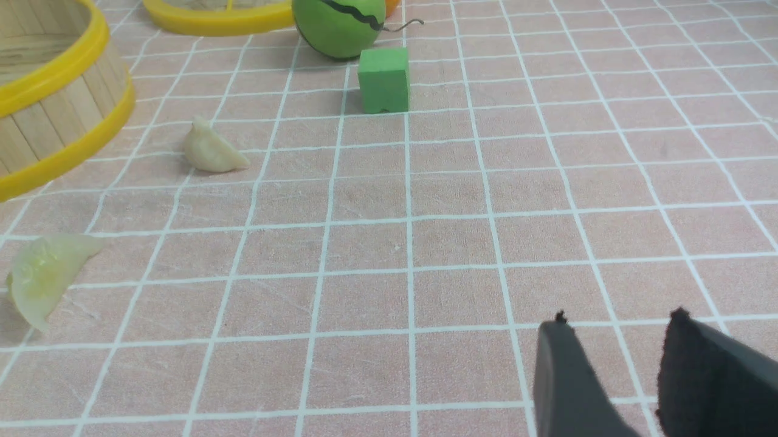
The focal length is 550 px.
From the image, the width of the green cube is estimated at 3.7cm.
